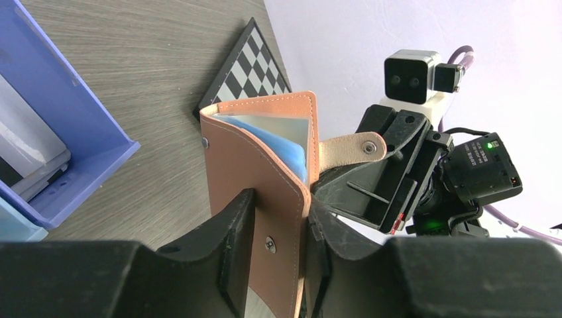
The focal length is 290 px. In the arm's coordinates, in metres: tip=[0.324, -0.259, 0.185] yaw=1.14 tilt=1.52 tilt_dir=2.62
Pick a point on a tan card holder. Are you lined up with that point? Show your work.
Tan card holder: pixel (246, 165)
Where the gripper would land if it went straight down: (83, 243)
Offset right in the image ≈ -0.020 m, after correcting for the viewing angle (in raw pixels, the point is right of the landing spot)
Offset up in the image ≈ 0.007 m
Image right, in the arm's axes = (cos(yaw), sin(yaw)) = (cos(1.14), sin(1.14)) = (0.418, 0.909)
Image up, in the arm's axes = (-sin(yaw), cos(yaw)) = (-0.909, 0.418)
Move = offset right * image right + offset up * image up = -0.020 * (0.418, 0.909) + 0.007 * (-0.909, 0.418) = (-0.015, -0.015) m
New position = tip + move = (0.324, -0.259) + (-0.015, -0.015) = (0.309, -0.274) m
Distance to move = sqrt((-0.015)^2 + (-0.015)^2) = 0.021 m
Lined up (within 0.02 m)? 0.021 >= 0.02, so no
